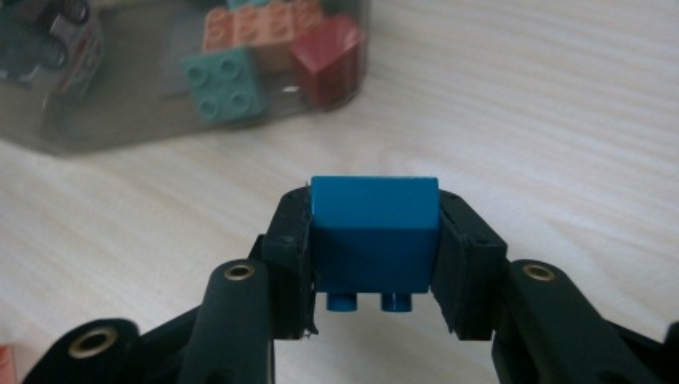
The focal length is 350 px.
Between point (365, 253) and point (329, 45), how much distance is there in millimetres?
109

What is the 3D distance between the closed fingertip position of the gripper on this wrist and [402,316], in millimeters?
58

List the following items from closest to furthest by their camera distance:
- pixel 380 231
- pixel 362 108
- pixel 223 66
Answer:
pixel 380 231 < pixel 223 66 < pixel 362 108

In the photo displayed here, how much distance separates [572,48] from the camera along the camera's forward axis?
18.6cm

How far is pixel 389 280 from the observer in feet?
0.299

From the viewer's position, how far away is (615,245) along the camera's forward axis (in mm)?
146

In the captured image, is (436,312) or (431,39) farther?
(431,39)

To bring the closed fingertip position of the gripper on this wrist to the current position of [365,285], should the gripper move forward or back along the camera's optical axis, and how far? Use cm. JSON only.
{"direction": "back", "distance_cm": 2.0}

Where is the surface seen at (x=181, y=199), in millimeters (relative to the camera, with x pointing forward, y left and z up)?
(178, 81, -4)

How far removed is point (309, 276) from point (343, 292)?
0.015 metres

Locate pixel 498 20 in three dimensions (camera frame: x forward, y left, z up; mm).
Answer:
(199, -92, 99)

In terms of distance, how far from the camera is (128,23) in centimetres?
23.3

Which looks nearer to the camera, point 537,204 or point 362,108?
point 537,204

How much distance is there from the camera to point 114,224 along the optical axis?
0.581 feet

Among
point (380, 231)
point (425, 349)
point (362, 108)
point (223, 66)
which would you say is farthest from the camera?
point (362, 108)

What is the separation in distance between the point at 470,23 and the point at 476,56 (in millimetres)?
25

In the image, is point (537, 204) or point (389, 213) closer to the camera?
point (389, 213)

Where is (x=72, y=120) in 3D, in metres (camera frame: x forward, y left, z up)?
(0.205, 0.158, 0.042)

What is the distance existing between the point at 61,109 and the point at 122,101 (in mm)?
38

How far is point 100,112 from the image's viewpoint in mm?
205

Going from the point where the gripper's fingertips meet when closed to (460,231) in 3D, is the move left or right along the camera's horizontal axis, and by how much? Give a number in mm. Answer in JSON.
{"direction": "right", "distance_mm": 18}

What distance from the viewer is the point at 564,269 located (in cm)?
14.4

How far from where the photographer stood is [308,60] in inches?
6.20

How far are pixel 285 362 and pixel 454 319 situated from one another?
91 mm

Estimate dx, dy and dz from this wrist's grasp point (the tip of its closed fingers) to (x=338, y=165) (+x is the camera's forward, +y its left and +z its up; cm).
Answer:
(6.3, 0.9, 2.0)

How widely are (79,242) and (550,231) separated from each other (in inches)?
8.89

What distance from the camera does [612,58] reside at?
0.181 meters
